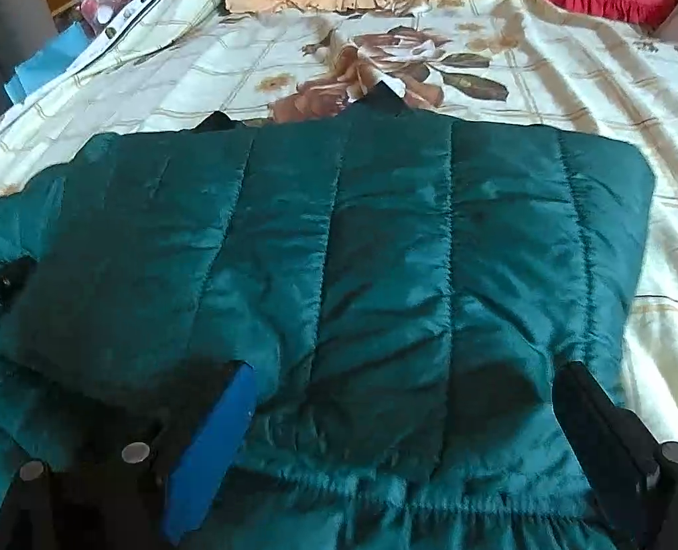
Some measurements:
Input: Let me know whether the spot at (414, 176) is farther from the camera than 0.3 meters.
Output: no
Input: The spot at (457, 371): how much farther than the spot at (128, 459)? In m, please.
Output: About 0.068 meters.
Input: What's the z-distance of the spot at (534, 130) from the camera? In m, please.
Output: Roughly 0.191 meters from the viewpoint.
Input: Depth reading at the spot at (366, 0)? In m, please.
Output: Close to 0.711 meters.
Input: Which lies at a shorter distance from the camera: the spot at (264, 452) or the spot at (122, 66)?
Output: The spot at (264, 452), I think.
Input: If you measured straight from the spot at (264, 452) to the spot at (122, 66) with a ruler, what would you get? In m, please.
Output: 0.757 meters or so.
